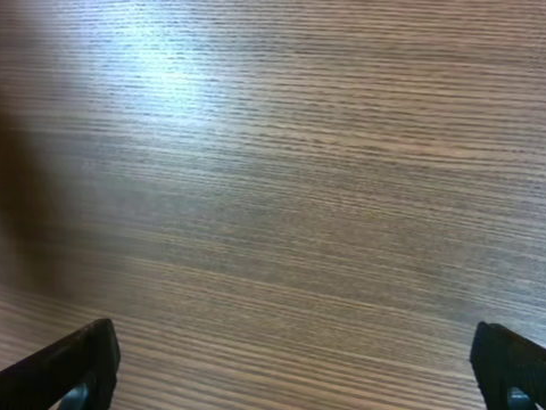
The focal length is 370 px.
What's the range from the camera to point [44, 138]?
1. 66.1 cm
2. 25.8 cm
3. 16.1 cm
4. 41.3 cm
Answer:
2.
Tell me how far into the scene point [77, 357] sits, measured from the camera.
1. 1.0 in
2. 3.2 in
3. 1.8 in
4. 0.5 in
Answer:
2.
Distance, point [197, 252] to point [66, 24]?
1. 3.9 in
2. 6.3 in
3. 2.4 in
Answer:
2.
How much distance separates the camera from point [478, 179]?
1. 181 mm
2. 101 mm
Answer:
1.
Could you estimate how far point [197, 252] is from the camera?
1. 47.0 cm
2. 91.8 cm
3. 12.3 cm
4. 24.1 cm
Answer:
4.
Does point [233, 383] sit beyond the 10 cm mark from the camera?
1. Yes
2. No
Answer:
1.
